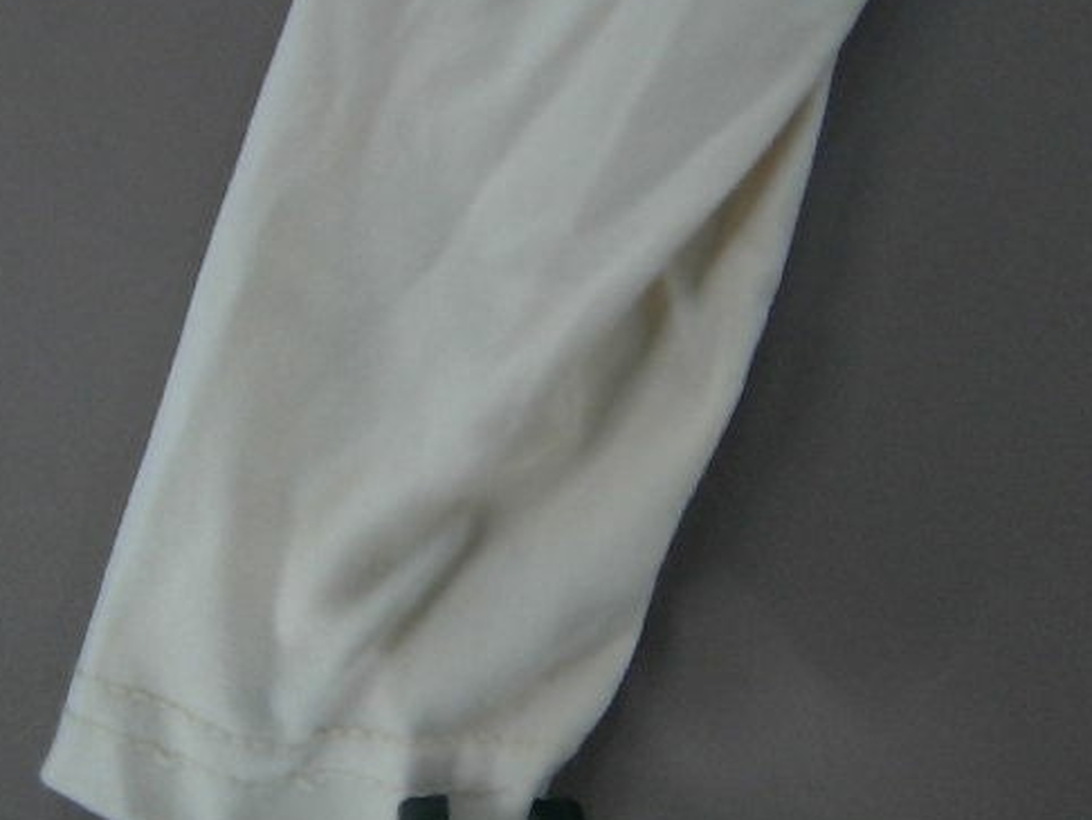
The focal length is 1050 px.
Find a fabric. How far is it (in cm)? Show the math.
Location: (493, 266)
Endpoints: (238, 160), (746, 365)
Size in the image = sqrt((746 - 238)^2 + (365 - 160)^2) = 548 px
True size ≈ 8.5 cm
Distance from the camera = focal length * true size / size in the image = 1050 * 8.5 / 548 = 16.3 cm
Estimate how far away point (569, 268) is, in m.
0.158
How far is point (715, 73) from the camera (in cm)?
15.7
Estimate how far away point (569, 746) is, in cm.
15.5
